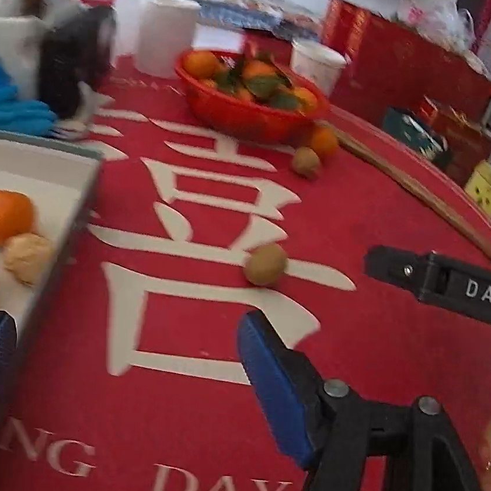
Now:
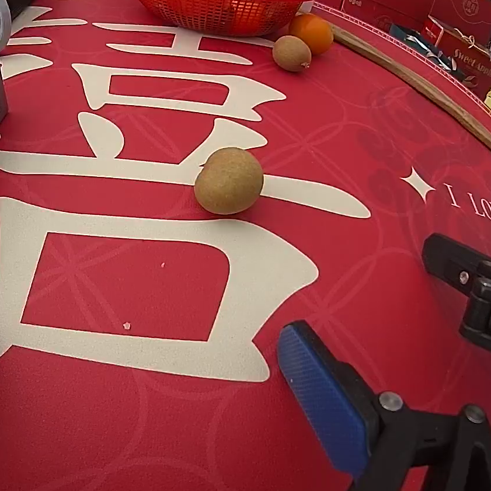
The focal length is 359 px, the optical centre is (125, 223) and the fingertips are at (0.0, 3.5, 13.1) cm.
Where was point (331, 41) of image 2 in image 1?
[336, 148]
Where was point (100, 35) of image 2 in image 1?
[159, 134]
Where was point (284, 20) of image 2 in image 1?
[301, 130]
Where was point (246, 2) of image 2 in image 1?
[277, 120]
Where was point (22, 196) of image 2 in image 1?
[121, 263]
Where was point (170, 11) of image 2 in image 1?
[216, 120]
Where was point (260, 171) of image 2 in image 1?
[287, 260]
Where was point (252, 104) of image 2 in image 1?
[277, 205]
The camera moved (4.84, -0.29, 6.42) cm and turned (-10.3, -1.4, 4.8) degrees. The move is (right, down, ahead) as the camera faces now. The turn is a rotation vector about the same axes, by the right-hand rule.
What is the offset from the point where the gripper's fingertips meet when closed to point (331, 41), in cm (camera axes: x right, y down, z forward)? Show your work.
Same point in image 1: (336, 148)
Lens distortion: too large to triangulate
Estimated depth ≈ 21.9 cm
Right of the camera ≈ 16.0 cm
Down from the camera ≈ -14.1 cm
From the fingertips = (right, down, depth) - fingertips = (16.0, -14.1, 21.9) - (0.0, 3.5, 13.1) = (16.0, -17.6, 8.8) cm
Between the fingers? no
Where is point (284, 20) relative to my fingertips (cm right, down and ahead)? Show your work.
Same point in image 1: (301, 130)
Lens distortion: too large to triangulate
Estimated depth ≈ 22.2 cm
Right of the camera ≈ 12.1 cm
Down from the camera ≈ -15.5 cm
From the fingertips = (right, down, depth) - fingertips = (12.1, -15.5, 22.2) - (0.0, 3.5, 13.1) = (12.1, -19.0, 9.1) cm
Between the fingers? no
